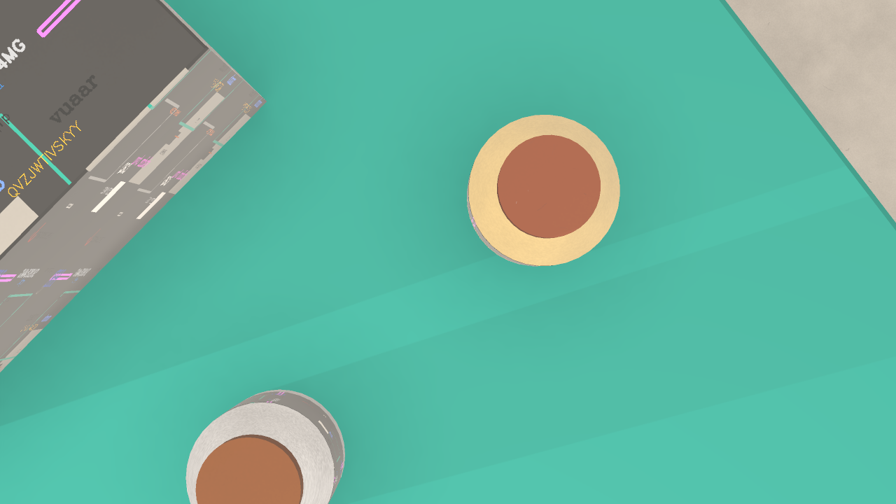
The distance from the camera to the bottle at pixel (542, 191) is seven hundred twelve millimetres.
When the spot at pixel (621, 173) and the spot at pixel (516, 164) are compared by distance to the camera, the closer is the spot at pixel (516, 164).
The estimated depth of the spot at pixel (843, 122) from the camera is one thousand six hundred eighty-eight millimetres.
Along the camera's viewing axis, the spot at pixel (187, 166) is seven hundred ninety-five millimetres out.
Relative to the camera, the spot at pixel (442, 44) sits at a depth of eight hundred twenty-nine millimetres.
The range from the camera to the spot at pixel (332, 489) is seven hundred forty-five millimetres.
The estimated depth of the spot at pixel (664, 297) from the camera is eight hundred twenty-nine millimetres.
